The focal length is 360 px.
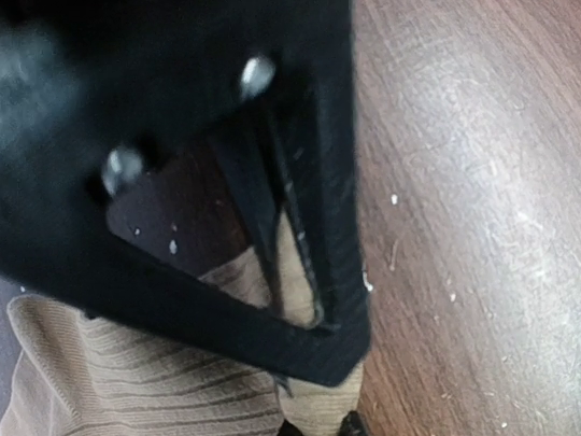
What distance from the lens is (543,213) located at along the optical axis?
83 mm

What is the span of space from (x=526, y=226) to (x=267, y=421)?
3.74 inches

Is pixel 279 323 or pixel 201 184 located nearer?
pixel 279 323

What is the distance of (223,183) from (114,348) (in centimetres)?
7.0

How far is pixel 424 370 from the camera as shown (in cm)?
8.8

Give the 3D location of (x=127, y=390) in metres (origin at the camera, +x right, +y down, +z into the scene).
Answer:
(-0.060, 0.060, 0.111)

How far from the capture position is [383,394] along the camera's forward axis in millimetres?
90

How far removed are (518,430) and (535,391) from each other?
0.042 feet

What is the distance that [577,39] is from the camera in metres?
0.083

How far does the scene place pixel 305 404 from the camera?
0.264 feet

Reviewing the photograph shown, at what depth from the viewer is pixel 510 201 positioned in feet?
0.282

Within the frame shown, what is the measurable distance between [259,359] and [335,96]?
0.051 m

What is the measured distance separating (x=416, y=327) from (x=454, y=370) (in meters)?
0.017

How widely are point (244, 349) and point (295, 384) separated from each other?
2.7cm

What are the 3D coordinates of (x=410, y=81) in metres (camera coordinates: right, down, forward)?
(0.034, -0.040, 0.097)

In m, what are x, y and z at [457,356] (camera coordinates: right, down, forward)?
(0.045, 0.037, 0.086)

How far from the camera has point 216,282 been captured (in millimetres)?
106

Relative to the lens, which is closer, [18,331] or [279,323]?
[279,323]

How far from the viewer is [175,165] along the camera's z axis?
11.5cm

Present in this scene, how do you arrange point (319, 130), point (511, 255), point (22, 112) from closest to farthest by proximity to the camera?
point (22, 112) < point (319, 130) < point (511, 255)

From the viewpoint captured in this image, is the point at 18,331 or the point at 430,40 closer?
the point at 430,40

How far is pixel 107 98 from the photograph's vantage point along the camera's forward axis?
0.124 ft

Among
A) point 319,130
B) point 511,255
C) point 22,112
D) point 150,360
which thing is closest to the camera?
point 22,112
